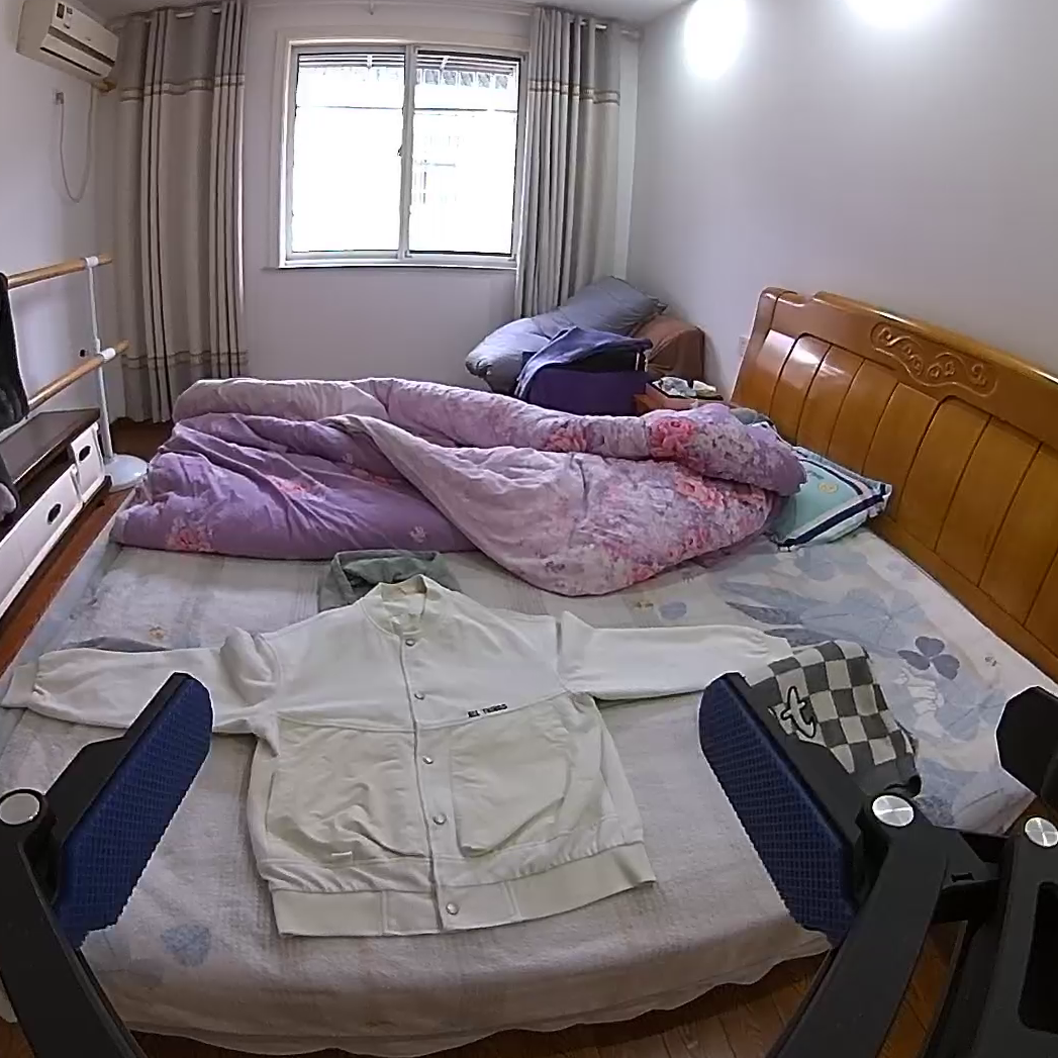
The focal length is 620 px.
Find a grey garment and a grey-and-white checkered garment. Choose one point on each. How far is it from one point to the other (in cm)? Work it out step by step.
Grey garment: at (351, 576), depth ≈ 118.1 cm
Grey-and-white checkered garment: at (822, 694), depth ≈ 80.0 cm
Offset across the image ≈ 78.0 cm
Depth offset = 118.1 − 80.0 = 38.1 cm
Total distance = √(offset across the image² + depth offset²) = √(78.0² + 38.1²) = 86.8 cm
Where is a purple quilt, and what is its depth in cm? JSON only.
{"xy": [283, 471], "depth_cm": 143.3}
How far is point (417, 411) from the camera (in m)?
1.77
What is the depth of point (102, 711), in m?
0.79
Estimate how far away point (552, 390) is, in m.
2.64
